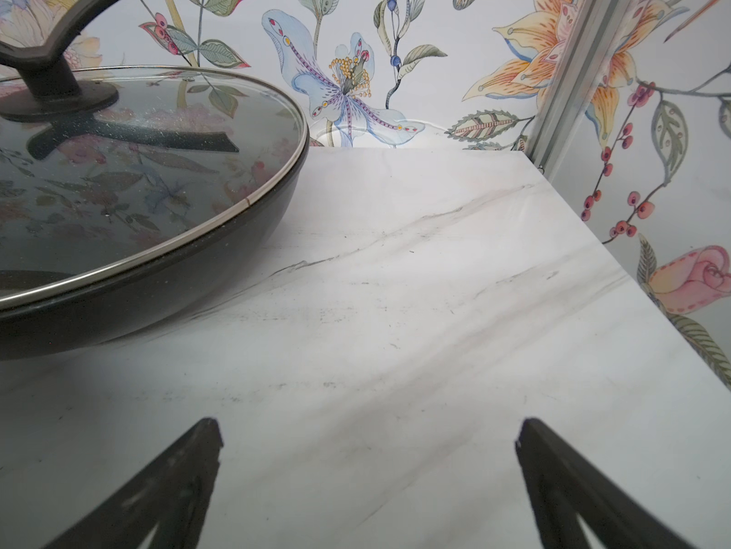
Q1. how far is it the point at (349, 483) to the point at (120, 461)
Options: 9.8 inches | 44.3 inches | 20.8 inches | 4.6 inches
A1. 4.6 inches

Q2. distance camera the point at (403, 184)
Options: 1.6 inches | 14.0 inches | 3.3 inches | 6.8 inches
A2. 14.0 inches

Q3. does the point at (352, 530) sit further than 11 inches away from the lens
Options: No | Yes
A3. No

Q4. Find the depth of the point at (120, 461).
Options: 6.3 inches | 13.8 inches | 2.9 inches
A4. 6.3 inches

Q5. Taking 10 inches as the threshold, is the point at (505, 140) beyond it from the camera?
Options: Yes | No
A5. Yes

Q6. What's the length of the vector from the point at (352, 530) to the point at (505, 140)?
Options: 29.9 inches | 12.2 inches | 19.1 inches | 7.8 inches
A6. 19.1 inches

